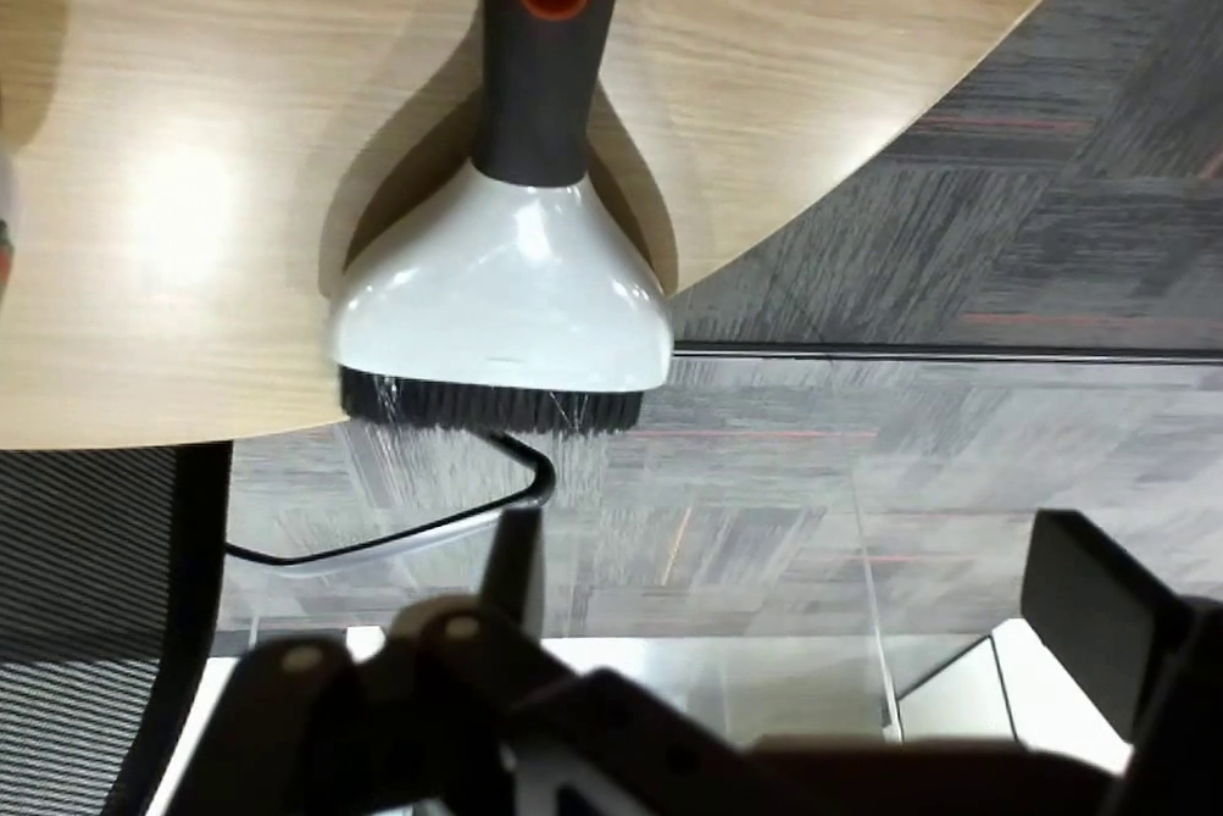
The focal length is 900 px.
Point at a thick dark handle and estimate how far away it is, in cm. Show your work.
Location: (543, 53)
Edge pixels: (483, 86), (592, 94)
Size in pixels = sqrt((592 - 483)^2 + (94 - 86)^2) = 109 px
Actual size: about 3.1 cm
Distance = focal length * actual size / size in pixels = 900 * 3.1 / 109 = 25.6 cm
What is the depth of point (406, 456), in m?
2.204
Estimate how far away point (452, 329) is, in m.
0.349
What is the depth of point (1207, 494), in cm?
249.9
